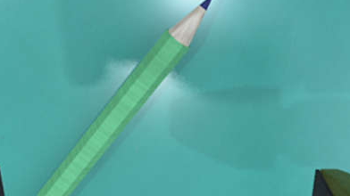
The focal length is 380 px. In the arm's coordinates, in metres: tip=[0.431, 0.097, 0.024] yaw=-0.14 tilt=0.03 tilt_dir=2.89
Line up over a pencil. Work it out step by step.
Pencil: at (108, 125)
Going straight down, the gripper lands at: (175, 109)
Gap right in the image ≈ -0.026 m
Gap up in the image ≈ -0.004 m
Image right, in the arm's axes = (cos(yaw), sin(yaw)) = (cos(-0.14), sin(-0.14)) = (0.990, -0.140)
Image up, in the arm's axes = (-sin(yaw), cos(yaw)) = (0.140, 0.990)
Move = gap right · image right + gap up · image up = -0.026 · (0.990, -0.140) + (-0.004) · (0.140, 0.990) = (-0.026, 0.000) m
Goal = tip + move = (0.431, 0.097) + (-0.026, 0.000) = (0.405, 0.097) m
Distance to move = √((-0.026)² + 0.000²) = 0.026 m
Lined up to begin with (within 0.02 m)? 0.026 ≥ 0.02, so no
